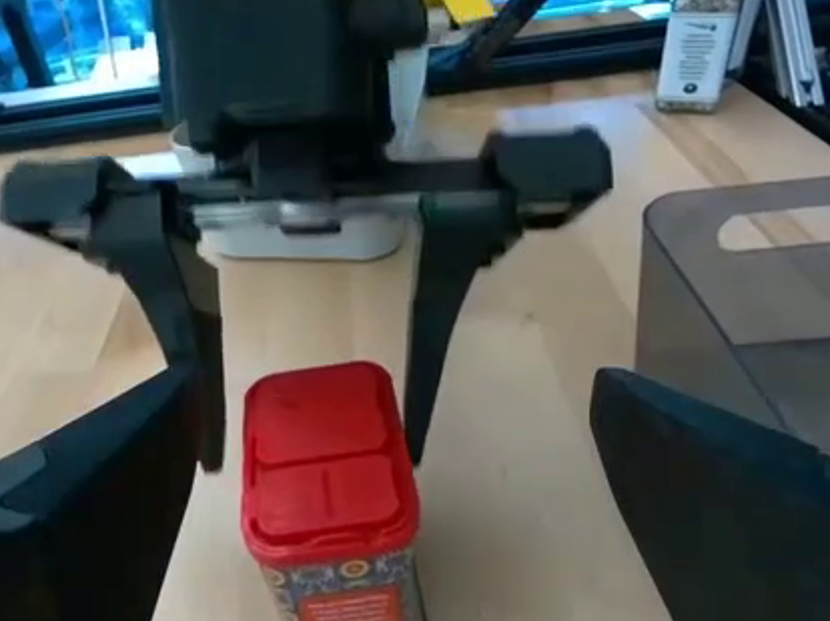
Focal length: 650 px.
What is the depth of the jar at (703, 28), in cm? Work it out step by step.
Physical size ≈ 4.4 cm
Endpoints: (668, 24), (733, 33)
Size in the image = sqrt((733 - 668)^2 + (33 - 24)^2) = 66 px
Depth = focal length * physical size / size in the image = 650 * 4.4 / 66 = 43.3 cm
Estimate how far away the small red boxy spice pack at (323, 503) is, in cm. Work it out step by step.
Physical size ≈ 4.7 cm
Endpoints: (243, 509), (417, 497)
Size in the image = sqrt((417 - 243)^2 + (509 - 497)^2) = 174 px
Depth = focal length * physical size / size in the image = 650 * 4.7 / 174 = 17.6 cm
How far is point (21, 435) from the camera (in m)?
0.314
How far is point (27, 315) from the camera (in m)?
0.393
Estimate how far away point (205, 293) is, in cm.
21.0
